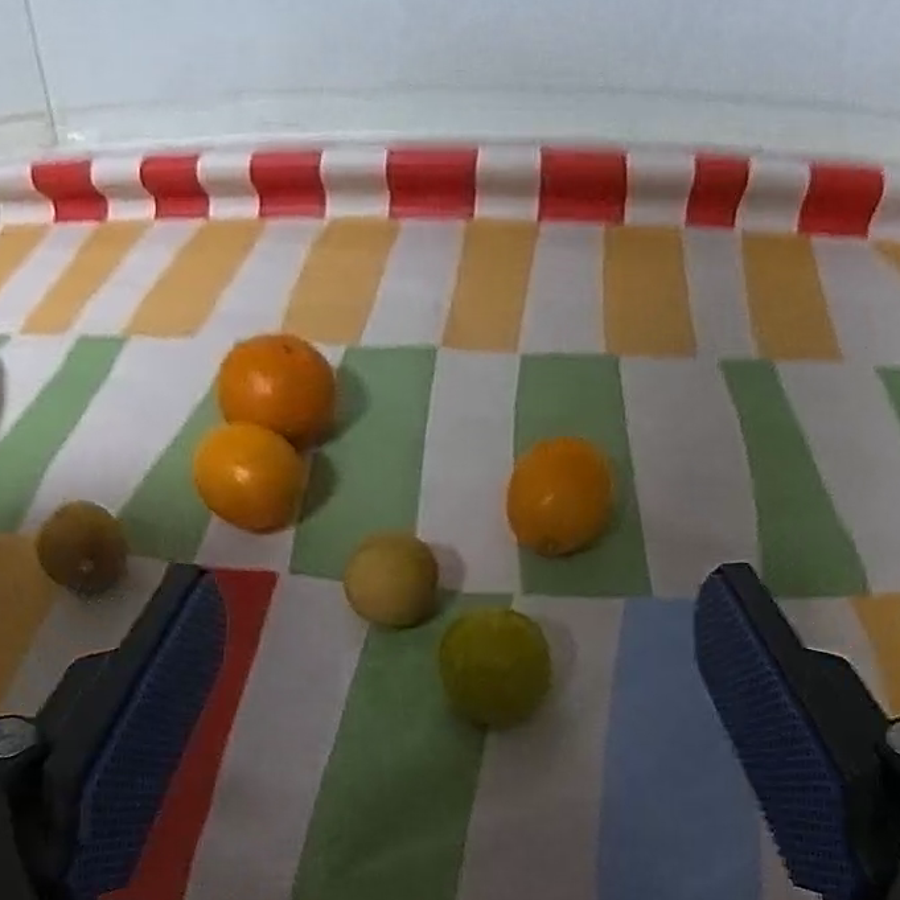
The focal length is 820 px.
Jaw opening for the small orange fruit near (x=562, y=489)? (in cm) A rough figure will do.
Approx. 3 centimeters
Length of the straight line joining the small tan fruit near (x=77, y=542) and the small orange fruit near (x=562, y=489)? (in cm) A rough figure will do.
Approx. 14 centimeters
